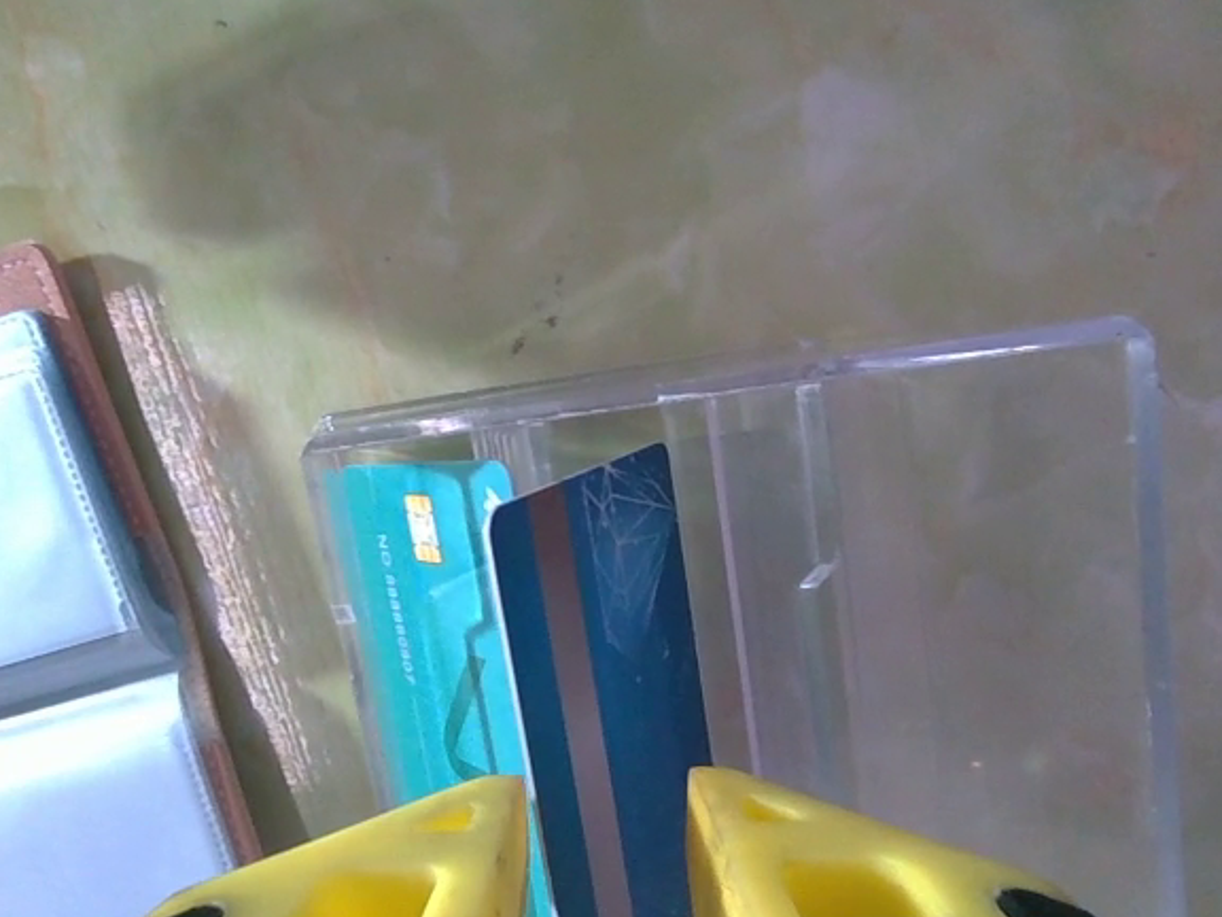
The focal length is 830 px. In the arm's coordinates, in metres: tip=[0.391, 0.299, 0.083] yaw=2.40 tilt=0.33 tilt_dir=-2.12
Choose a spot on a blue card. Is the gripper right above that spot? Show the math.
Blue card: at (588, 559)
Spot straight below the gripper: (617, 718)
Error right in the image ~ -0.003 m
Error up in the image ~ 0.023 m
Image right, in the arm's axes = (cos(yaw), sin(yaw)) = (cos(2.40), sin(2.40)) = (-0.737, 0.675)
Image up, in the arm's axes = (-sin(yaw), cos(yaw)) = (-0.675, -0.737)
Move = error right * image right + error up * image up = -0.003 * (-0.737, 0.675) + 0.023 * (-0.675, -0.737) = (-0.013, -0.019) m
New position = tip + move = (0.391, 0.299) + (-0.013, -0.019) = (0.378, 0.280) m
Distance to move = sqrt((-0.013)**2 + (-0.019)**2) = 0.023 m
Lined up (within 0.02 m)? 0.023 >= 0.02, so no
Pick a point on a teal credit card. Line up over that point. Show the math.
Teal credit card: at (408, 523)
Spot straight below the gripper: (617, 718)
Error right in the image ~ -0.033 m
Error up in the image ~ 0.027 m
Image right, in the arm's axes = (cos(yaw), sin(yaw)) = (cos(2.40), sin(2.40)) = (-0.737, 0.675)
Image up, in the arm's axes = (-sin(yaw), cos(yaw)) = (-0.675, -0.737)
Move = error right * image right + error up * image up = -0.033 * (-0.737, 0.675) + 0.027 * (-0.675, -0.737) = (0.006, -0.042) m
New position = tip + move = (0.391, 0.299) + (0.006, -0.042) = (0.397, 0.257) m
Distance to move = sqrt(0.006**2 + (-0.042)**2) = 0.042 m
Lined up before the move (within 0.02 m)? 0.042 >= 0.02, so no
